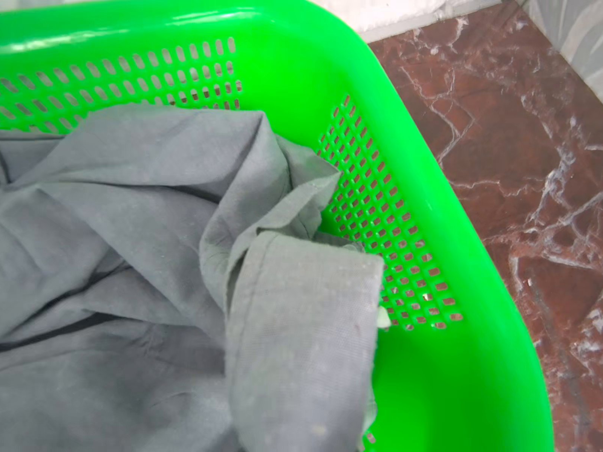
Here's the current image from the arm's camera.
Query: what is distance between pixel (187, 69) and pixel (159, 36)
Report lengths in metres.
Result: It comes to 0.019 m.
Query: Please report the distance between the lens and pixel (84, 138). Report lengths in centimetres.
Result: Roughly 13.9 cm.
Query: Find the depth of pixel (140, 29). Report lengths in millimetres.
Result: Looks like 130 mm.
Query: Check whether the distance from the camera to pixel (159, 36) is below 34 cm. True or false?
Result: True
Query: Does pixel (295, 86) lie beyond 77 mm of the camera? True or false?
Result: True
